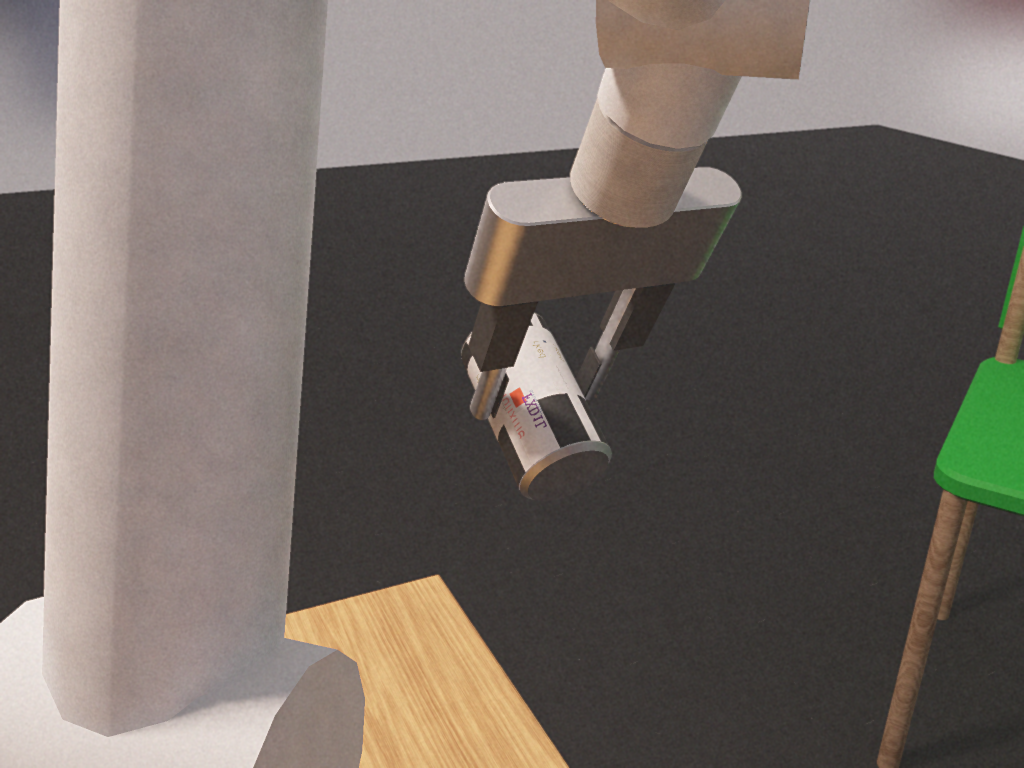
- Please determine how far apart the spot at (137,193) and the can seen at (545,421) are.
a: 23 cm
b: 82 cm
c: 157 cm
d: 43 cm
- d
- Tell me if the spot at (526,476) is beyond 200 cm from the camera.
a: No
b: Yes
- a
- How far back from the lens is the can seen at (545,421)?
a: 63 cm
b: 193 cm
c: 110 cm
- a
